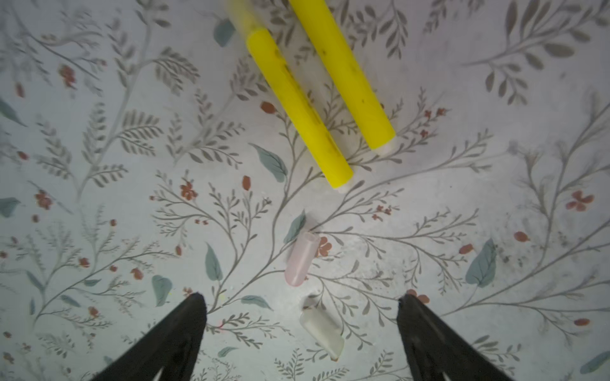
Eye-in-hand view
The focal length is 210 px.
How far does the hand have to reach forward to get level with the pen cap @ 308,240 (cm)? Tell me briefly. That'd be 5.1cm.
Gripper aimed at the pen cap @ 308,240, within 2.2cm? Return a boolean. True
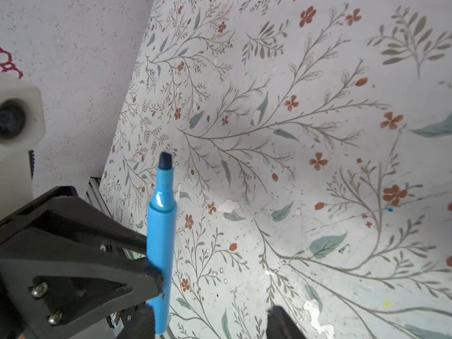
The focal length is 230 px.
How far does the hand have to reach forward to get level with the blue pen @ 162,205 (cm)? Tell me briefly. That'd be 3.2cm.
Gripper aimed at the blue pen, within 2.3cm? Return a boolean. False
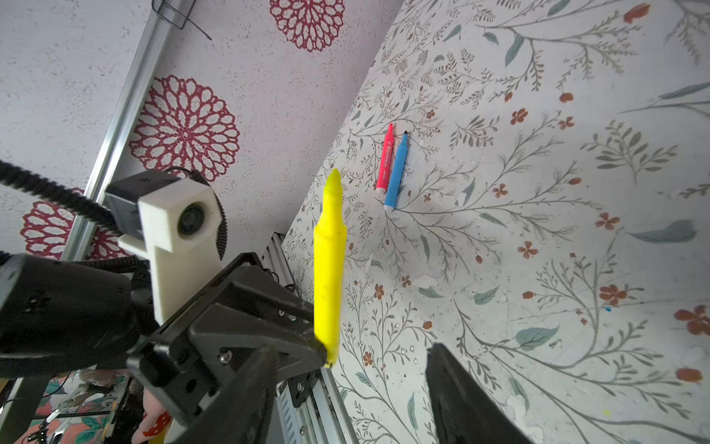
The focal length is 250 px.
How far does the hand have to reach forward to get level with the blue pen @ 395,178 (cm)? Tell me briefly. That'd be 28.7cm.
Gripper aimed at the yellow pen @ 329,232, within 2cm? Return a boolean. False
